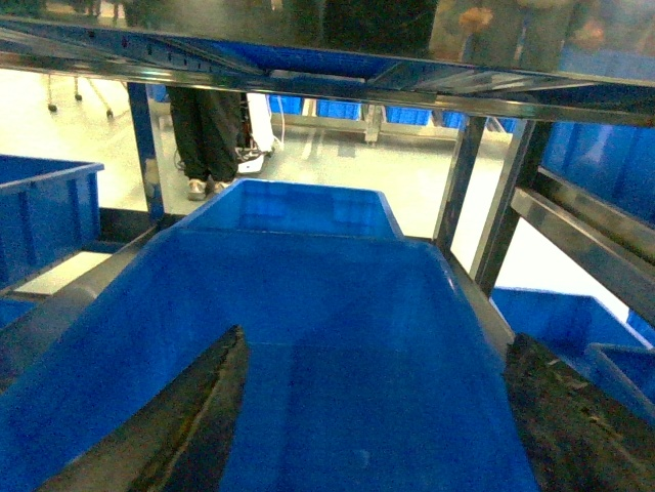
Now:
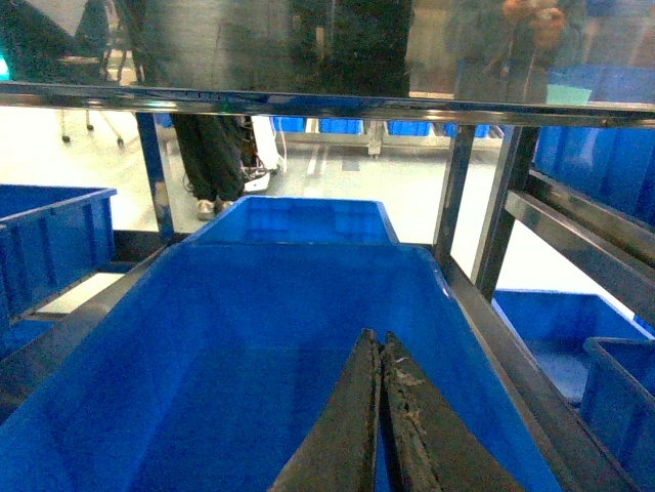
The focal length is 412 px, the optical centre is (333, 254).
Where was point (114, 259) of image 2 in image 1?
[99, 238]
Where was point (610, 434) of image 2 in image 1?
hidden
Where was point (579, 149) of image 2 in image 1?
[590, 147]
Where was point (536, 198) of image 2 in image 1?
[544, 196]
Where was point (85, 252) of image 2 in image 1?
[68, 229]
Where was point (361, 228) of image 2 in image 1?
[361, 218]
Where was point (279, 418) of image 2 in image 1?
[273, 419]
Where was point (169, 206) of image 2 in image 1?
[159, 185]
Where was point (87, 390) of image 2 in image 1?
[64, 391]
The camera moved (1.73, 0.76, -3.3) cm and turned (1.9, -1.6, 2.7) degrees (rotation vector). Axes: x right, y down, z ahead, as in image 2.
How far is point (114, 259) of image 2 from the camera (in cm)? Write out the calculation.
Same point in image 1: (99, 238)
Lens distortion: small
Without the rotation = (99, 238) rotated by (-1.9, 1.6, -2.7) degrees = (114, 262)
Disparity in y = 262 − 259 = 3 px, too small to triangulate
Depth by eye ≈ 93.9 cm
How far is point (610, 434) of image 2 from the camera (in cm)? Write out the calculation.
Same point in image 1: hidden, so can't triangulate
Depth by eye ≈ 60.8 cm
